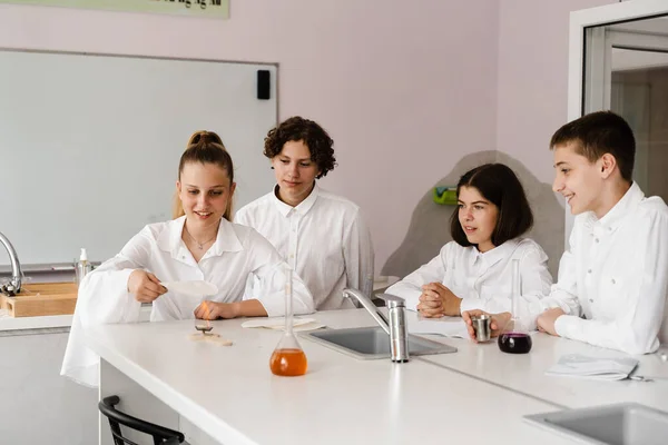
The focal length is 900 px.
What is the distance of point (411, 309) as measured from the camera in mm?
3006

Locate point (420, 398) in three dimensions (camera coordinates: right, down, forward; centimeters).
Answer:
(16, 34, 171)

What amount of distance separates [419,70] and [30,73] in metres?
2.03

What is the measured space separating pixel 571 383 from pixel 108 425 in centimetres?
138

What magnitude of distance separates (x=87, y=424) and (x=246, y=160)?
1558mm

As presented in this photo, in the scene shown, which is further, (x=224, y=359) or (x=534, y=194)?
(x=534, y=194)

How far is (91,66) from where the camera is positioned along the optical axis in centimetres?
405

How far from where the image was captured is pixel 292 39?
4.49 metres

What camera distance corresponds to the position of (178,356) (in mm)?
2148

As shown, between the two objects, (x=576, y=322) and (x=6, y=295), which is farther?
(x=6, y=295)

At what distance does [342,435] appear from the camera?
146cm

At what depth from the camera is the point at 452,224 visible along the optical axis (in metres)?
3.25

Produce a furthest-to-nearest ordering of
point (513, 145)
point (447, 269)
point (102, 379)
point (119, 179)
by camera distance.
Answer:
point (513, 145)
point (119, 179)
point (447, 269)
point (102, 379)

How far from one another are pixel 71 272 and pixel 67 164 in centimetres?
49

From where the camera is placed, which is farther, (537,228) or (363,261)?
(537,228)

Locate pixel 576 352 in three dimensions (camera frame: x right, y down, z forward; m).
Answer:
(0.60, 0.32, 2.23)

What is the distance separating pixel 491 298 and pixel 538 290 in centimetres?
26

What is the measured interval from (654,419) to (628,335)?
0.63 m

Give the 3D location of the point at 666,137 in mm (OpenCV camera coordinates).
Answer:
(1429, -366, 3855)

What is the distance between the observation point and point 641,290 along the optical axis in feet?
7.29

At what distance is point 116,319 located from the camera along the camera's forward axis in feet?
8.71

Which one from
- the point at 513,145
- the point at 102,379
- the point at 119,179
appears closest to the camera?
the point at 102,379

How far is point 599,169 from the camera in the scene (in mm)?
2414
